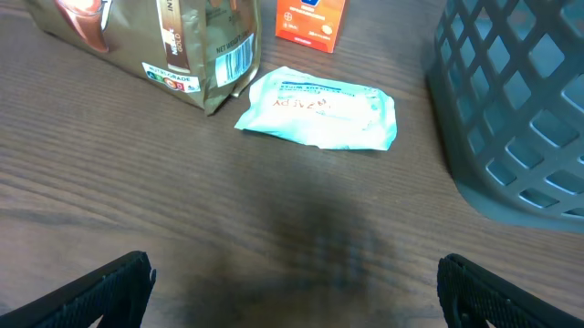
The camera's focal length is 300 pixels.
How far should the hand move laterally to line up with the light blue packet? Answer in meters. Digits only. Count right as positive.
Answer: 0.028
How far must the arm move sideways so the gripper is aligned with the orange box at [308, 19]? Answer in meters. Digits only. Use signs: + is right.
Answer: 0.015
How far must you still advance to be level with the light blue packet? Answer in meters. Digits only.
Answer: 0.157
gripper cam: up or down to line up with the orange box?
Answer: up
